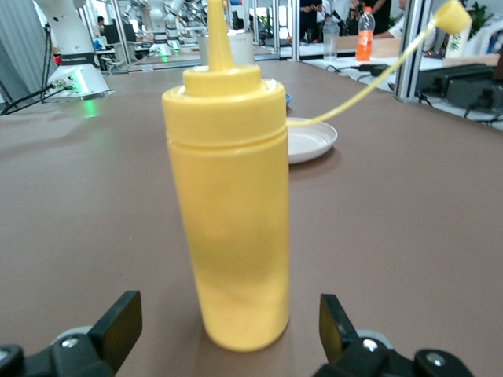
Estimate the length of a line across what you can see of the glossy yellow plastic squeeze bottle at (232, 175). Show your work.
Real size ≈ 5.7 cm
Edge pixels: (174, 179), (287, 172)
Apparent size = √((287 − 174)² + (179 − 172)²) = 113 px
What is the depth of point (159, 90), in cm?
115.9
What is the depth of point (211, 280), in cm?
17.1
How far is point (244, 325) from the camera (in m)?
0.18
